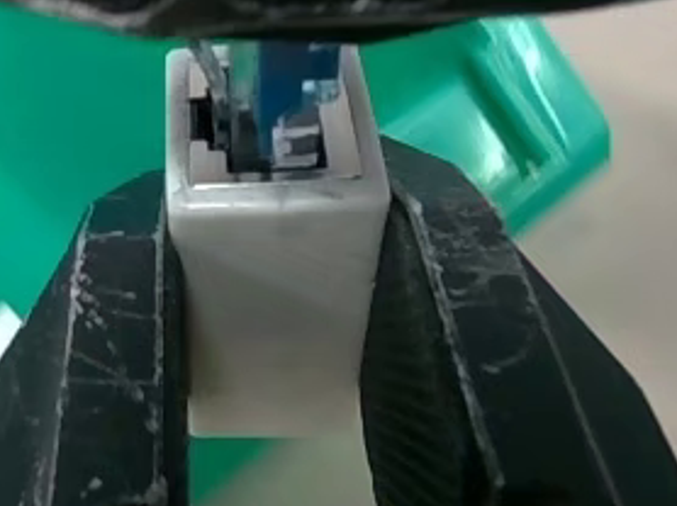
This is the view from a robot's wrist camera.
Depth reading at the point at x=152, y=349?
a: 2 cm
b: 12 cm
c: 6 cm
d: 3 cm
c
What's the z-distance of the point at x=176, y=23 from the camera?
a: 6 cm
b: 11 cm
a
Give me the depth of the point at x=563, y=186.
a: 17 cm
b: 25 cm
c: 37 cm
a
